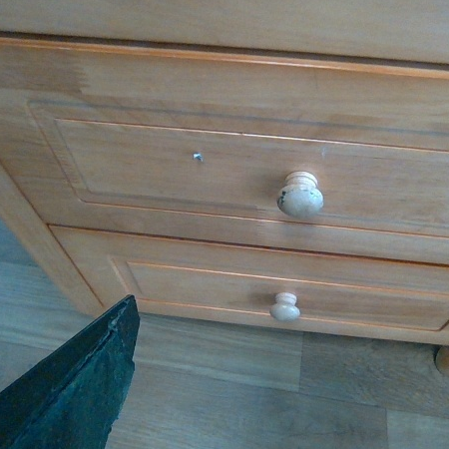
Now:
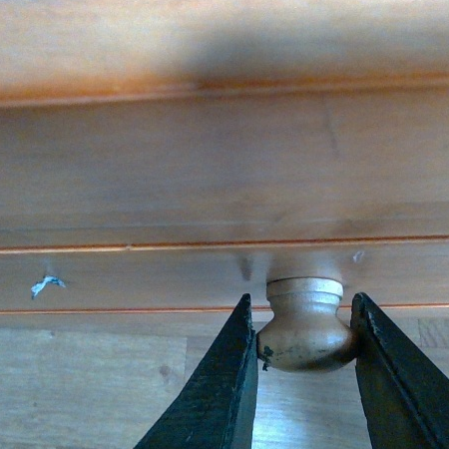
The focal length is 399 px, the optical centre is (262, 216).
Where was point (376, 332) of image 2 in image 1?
on the gripper
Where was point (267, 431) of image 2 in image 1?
out of view
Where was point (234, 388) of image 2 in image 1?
on the gripper
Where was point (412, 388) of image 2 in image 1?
on the gripper
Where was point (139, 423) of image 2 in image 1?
out of view
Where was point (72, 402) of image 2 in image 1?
out of view
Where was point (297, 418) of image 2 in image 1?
out of view
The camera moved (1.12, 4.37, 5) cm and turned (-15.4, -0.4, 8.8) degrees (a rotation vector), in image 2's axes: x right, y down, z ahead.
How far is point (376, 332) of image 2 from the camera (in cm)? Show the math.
Same point in image 1: it moves with the camera, so can't triangulate
Estimated depth ≈ 7.9 cm
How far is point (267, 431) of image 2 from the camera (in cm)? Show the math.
Same point in image 1: out of view, so can't triangulate
Estimated depth ≈ 37.4 cm
